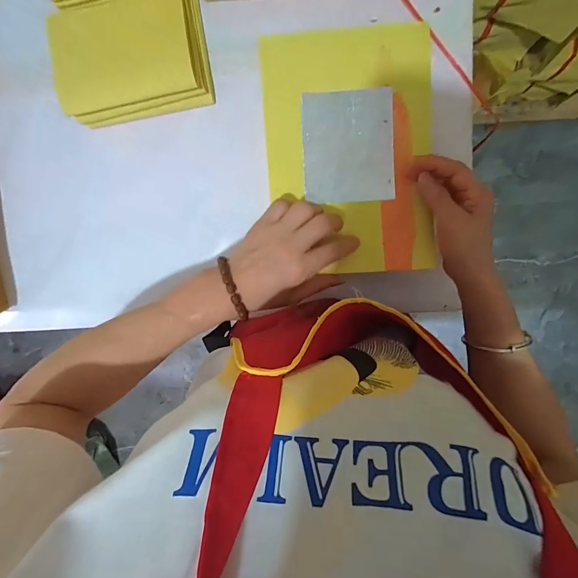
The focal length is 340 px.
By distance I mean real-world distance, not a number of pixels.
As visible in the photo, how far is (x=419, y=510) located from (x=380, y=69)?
348mm

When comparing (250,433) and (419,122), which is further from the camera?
(419,122)

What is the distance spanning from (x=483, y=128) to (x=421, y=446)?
1.356 meters

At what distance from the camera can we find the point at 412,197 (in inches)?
12.80

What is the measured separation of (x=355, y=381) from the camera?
187mm

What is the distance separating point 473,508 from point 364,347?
9.7 centimetres

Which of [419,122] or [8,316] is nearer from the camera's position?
[419,122]

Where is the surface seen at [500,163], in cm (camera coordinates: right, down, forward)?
(76.9, -45.7, 120.7)

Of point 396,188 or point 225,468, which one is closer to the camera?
point 225,468

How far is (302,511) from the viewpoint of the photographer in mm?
148

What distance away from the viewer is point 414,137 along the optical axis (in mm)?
320

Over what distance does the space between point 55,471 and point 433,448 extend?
0.715ft

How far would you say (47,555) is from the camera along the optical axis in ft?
0.503

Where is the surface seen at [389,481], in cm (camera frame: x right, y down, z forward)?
(4.5, 8.6, 15.1)

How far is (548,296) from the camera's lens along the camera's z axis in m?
1.284

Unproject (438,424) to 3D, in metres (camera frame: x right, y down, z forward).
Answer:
(0.074, 0.067, 0.166)

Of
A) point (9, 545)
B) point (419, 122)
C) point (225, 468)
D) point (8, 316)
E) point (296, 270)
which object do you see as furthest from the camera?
point (8, 316)

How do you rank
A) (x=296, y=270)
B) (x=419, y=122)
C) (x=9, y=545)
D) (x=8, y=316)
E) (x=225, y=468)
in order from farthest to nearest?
(x=8, y=316), (x=419, y=122), (x=296, y=270), (x=9, y=545), (x=225, y=468)

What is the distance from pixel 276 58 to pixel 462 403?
12.66 inches

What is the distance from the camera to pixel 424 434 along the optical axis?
0.530 ft

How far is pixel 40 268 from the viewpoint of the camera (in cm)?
46.3

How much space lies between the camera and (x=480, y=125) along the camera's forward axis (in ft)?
3.836

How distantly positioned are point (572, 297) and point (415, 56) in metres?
1.405
